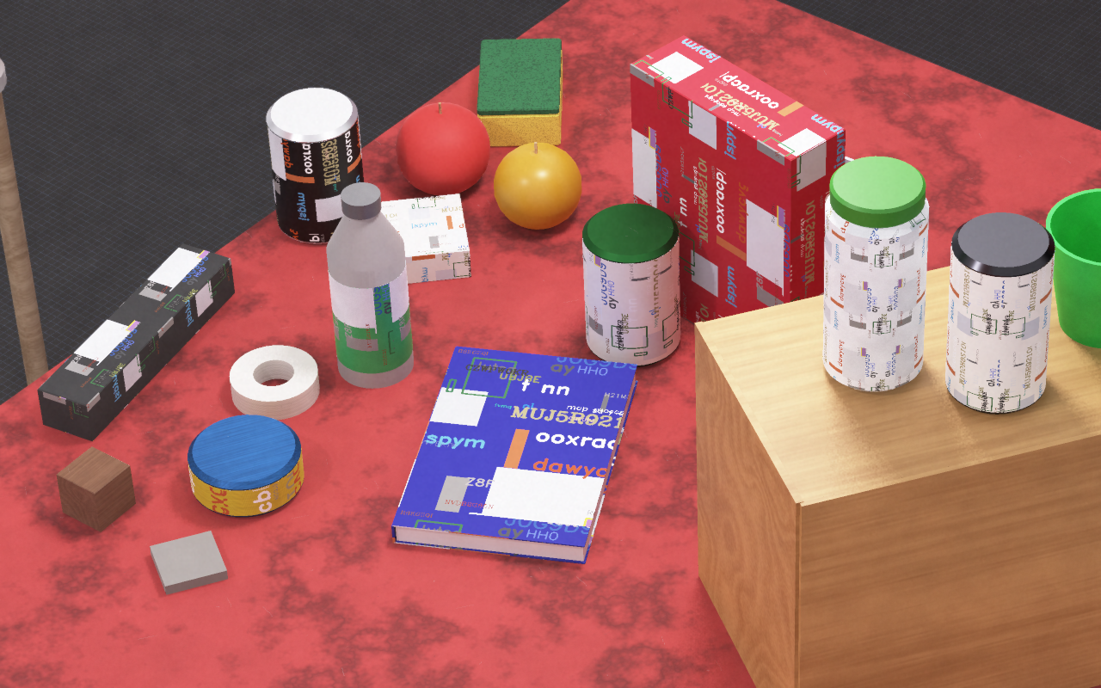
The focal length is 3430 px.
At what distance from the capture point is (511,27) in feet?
15.566

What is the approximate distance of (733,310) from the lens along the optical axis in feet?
8.698

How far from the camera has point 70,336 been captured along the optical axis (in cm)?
424.7

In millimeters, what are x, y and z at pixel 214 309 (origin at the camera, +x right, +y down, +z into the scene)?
(-268, -28, 2735)

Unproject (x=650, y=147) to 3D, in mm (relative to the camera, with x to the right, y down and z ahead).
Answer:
(77, -151, 2638)

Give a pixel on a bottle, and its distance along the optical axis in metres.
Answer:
[369, 292], 2.599 metres

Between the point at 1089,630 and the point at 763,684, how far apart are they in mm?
226

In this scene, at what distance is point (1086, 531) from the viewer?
7.477 ft

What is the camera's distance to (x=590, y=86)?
2.966 metres

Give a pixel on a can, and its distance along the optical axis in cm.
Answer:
(631, 284), 260.9 cm

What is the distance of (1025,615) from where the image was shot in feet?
7.581

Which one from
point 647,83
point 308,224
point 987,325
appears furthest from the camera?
point 308,224

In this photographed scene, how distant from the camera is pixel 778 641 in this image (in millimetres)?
2304

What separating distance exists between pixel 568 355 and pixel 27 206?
1921 millimetres

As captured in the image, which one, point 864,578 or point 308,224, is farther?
point 308,224

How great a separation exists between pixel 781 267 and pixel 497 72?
17.42 inches

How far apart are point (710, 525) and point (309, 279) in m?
0.503

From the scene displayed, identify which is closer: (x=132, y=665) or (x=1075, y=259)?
(x=1075, y=259)

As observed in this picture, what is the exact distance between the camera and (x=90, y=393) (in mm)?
2609
